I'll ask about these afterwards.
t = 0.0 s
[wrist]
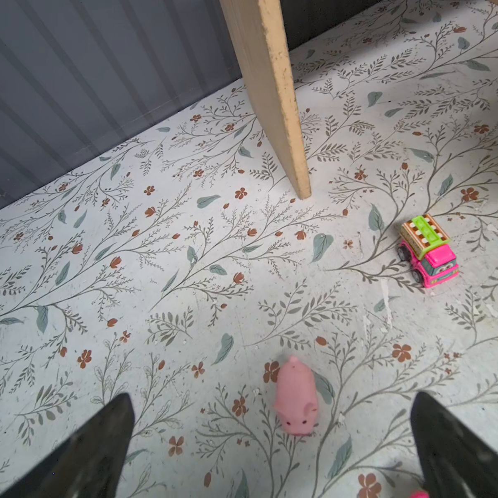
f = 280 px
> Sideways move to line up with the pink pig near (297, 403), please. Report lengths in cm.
Just about 2.0 cm right.
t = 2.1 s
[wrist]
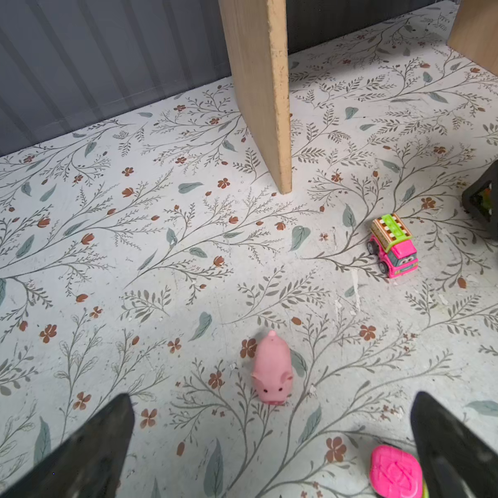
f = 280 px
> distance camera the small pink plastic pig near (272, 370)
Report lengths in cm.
It's 20.9 cm away.
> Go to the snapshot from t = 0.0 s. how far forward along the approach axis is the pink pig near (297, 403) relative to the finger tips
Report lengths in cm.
6.8 cm in the pointing direction.
